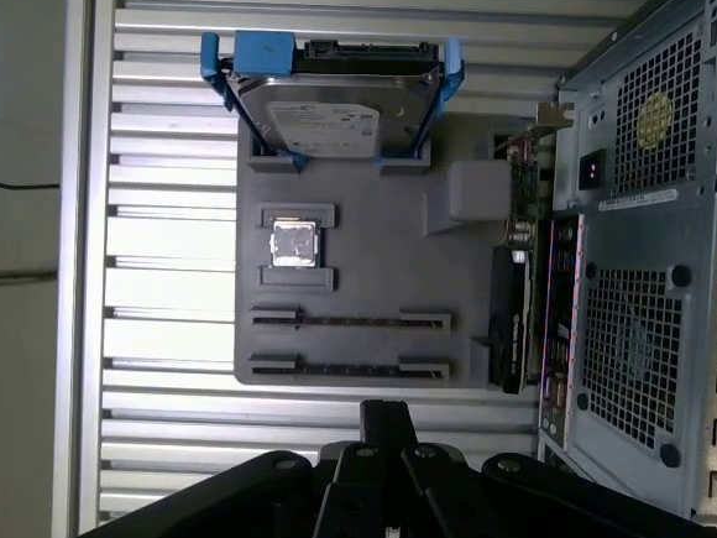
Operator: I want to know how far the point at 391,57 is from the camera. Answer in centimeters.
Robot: Close to 21.7cm.
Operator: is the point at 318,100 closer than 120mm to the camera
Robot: No.
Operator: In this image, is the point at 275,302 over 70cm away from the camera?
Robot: No.
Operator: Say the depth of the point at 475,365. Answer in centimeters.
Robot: The camera is 36.2cm from the point at 475,365.
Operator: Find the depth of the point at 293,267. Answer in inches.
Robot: Approximately 14.0in.
